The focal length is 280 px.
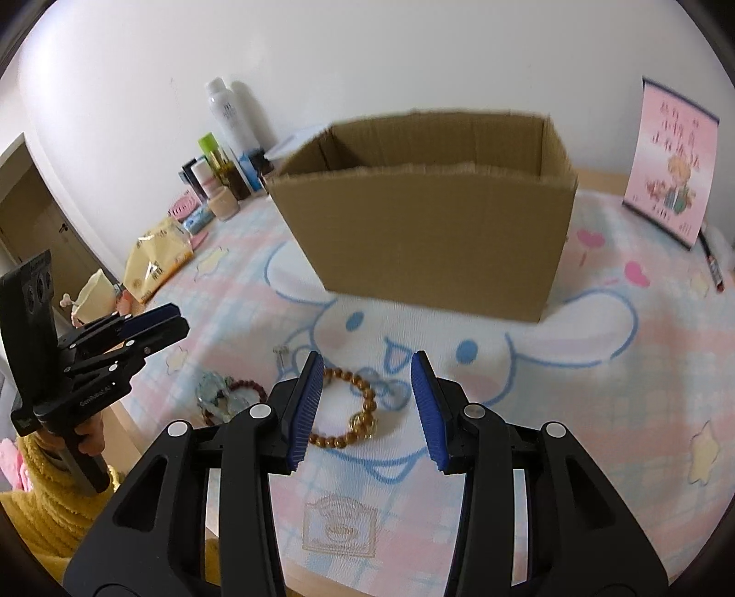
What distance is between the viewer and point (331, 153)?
0.723ft

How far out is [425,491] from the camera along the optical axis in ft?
0.43

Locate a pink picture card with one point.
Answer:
[673,160]

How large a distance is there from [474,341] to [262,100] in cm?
49.5

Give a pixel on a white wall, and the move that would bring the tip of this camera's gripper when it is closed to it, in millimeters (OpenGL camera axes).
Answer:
(413, 55), offset (61, 346, -143)

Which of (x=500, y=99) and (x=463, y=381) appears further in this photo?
(x=500, y=99)

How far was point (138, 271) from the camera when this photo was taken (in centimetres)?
34.8

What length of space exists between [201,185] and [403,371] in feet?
1.66

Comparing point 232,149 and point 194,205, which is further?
point 194,205

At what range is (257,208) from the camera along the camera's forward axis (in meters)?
0.43

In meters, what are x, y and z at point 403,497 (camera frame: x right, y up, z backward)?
(0.022, -0.121, -0.131)

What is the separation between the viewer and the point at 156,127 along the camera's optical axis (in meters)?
0.48

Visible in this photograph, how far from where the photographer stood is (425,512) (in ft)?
0.40

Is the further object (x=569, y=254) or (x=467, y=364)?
(x=569, y=254)

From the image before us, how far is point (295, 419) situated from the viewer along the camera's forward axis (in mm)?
76

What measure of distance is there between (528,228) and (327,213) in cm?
11.3

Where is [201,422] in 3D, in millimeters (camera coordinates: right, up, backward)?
(-145, -116, -198)

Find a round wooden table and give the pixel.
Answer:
(131,424)

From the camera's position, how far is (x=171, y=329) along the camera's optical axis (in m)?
0.17

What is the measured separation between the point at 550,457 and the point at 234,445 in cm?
8.4

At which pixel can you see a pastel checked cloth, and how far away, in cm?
(573, 413), 12.8 cm
